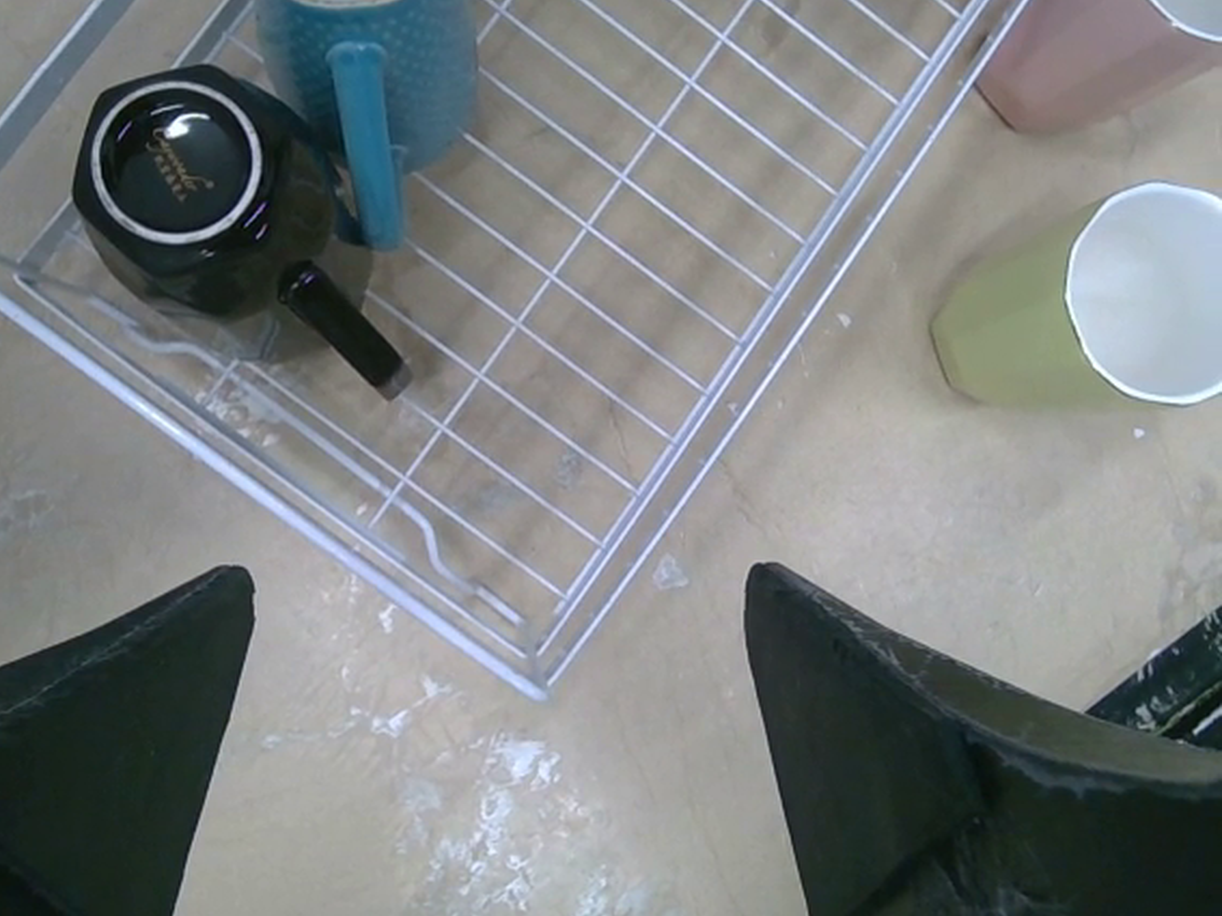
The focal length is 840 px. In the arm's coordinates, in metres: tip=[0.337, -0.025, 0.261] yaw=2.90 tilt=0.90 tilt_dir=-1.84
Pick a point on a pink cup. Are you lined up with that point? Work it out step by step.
Pink cup: pixel (1119, 26)
Where the gripper would land if lowered vertically: (498, 536)
Gap right in the image ≈ 0.242 m
Gap up in the image ≈ 0.203 m
Image right, in the arm's axes = (cos(yaw), sin(yaw)) = (cos(2.90), sin(2.90)) = (-0.971, 0.239)
Image up, in the arm's axes = (-sin(yaw), cos(yaw)) = (-0.239, -0.971)
Move = gap right × image right + gap up × image up = 0.242 × (-0.971, 0.239) + 0.203 × (-0.239, -0.971) = (-0.283, -0.139) m
New position = tip + move = (0.337, -0.025) + (-0.283, -0.139) = (0.054, -0.164) m
Distance to move = √((-0.283)² + (-0.139)²) = 0.315 m
Lined up (within 0.02 m)? 0.315 ≥ 0.02, so no
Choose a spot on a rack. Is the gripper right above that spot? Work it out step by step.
Rack: pixel (716, 98)
Where the gripper would land if lowered vertically: (498, 536)
Gap right in the image ≈ 0.105 m
Gap up in the image ≈ 0.213 m
Image right, in the arm's axes = (cos(yaw), sin(yaw)) = (cos(2.90), sin(2.90)) = (-0.971, 0.239)
Image up, in the arm's axes = (-sin(yaw), cos(yaw)) = (-0.239, -0.971)
Move = gap right × image right + gap up × image up = 0.105 × (-0.971, 0.239) + 0.213 × (-0.239, -0.971) = (-0.153, -0.182) m
New position = tip + move = (0.337, -0.025) + (-0.153, -0.182) = (0.184, -0.207) m
Distance to move = √((-0.153)² + (-0.182)²) = 0.238 m
Lined up (within 0.02 m)? 0.238 ≥ 0.02, so no
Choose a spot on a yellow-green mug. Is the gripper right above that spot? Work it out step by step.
Yellow-green mug: pixel (1108, 270)
Where the gripper would land if lowered vertically: (498, 536)
Gap right in the image ≈ 0.252 m
Gap up in the image ≈ 0.113 m
Image right, in the arm's axes = (cos(yaw), sin(yaw)) = (cos(2.90), sin(2.90)) = (-0.971, 0.239)
Image up, in the arm's axes = (-sin(yaw), cos(yaw)) = (-0.239, -0.971)
Move = gap right × image right + gap up × image up = 0.252 × (-0.971, 0.239) + 0.113 × (-0.239, -0.971) = (-0.272, -0.049) m
New position = tip + move = (0.337, -0.025) + (-0.272, -0.049) = (0.065, -0.074) m
Distance to move = √((-0.272)² + (-0.049)²) = 0.276 m
Lined up (within 0.02 m)? 0.276 ≥ 0.02, so no
